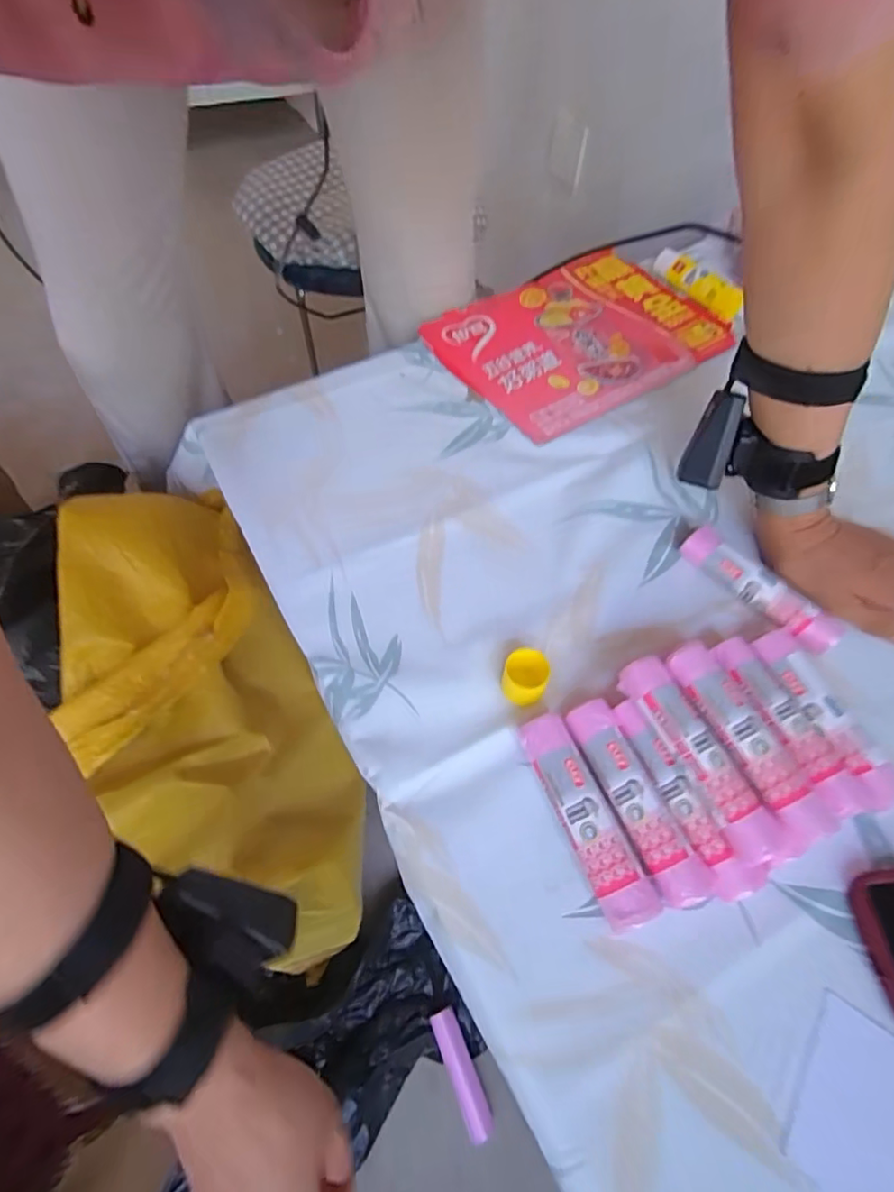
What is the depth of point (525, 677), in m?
0.356
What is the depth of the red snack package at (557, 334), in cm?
57.2
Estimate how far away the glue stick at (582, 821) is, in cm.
32.7
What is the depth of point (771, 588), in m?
0.397
